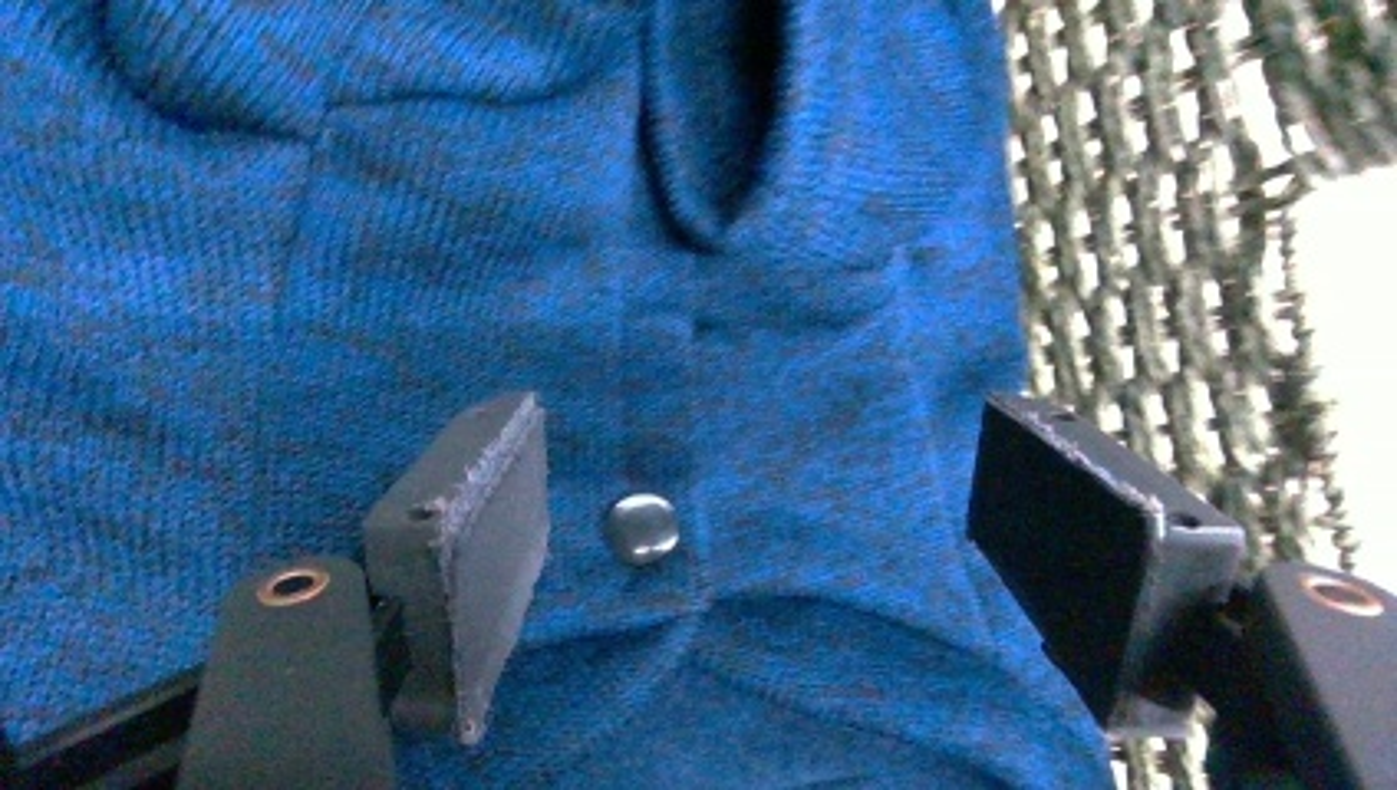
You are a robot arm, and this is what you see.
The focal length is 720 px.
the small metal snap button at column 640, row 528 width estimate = 0.012m.
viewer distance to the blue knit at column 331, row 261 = 0.109m.
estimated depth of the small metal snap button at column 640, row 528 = 0.119m.
